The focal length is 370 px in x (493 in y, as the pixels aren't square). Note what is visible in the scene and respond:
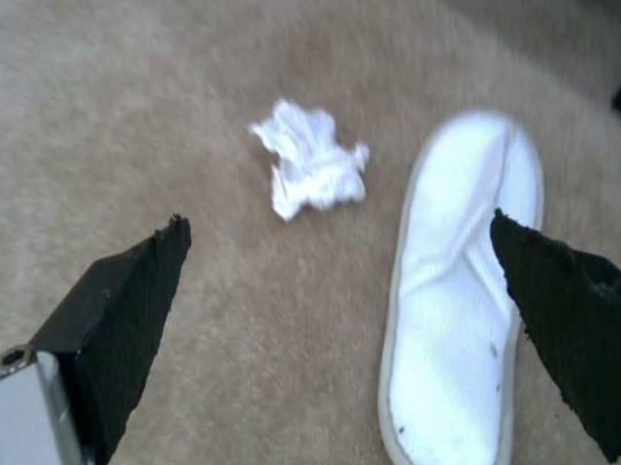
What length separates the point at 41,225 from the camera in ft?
1.174

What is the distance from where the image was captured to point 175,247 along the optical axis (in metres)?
0.109

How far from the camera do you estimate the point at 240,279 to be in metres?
0.320

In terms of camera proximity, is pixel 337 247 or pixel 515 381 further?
pixel 337 247

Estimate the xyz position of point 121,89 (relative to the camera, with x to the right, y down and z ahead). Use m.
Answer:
(-0.231, -0.131, 0.453)

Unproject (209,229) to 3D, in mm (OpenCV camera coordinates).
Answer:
(-94, -2, 347)

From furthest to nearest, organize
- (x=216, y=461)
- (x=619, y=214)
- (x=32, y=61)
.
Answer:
(x=32, y=61)
(x=619, y=214)
(x=216, y=461)

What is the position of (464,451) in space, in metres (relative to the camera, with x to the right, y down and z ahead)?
(0.096, 0.103, 0.230)

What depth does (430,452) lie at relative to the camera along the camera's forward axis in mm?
231

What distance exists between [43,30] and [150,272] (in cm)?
59.3

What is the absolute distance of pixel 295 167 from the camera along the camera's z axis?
348mm

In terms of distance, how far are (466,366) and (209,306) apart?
0.200m

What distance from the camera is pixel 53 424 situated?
58 mm

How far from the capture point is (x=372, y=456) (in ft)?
0.821

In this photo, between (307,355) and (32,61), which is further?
(32,61)

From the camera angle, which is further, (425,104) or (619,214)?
(425,104)

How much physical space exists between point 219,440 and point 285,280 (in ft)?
0.351

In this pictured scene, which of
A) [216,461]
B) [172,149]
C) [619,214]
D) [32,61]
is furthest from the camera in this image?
[32,61]

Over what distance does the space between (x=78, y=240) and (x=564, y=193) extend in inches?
17.96

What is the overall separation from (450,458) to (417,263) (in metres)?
0.111

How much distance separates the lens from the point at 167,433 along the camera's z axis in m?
0.264

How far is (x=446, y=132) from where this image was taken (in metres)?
0.360

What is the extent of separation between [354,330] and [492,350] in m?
0.100
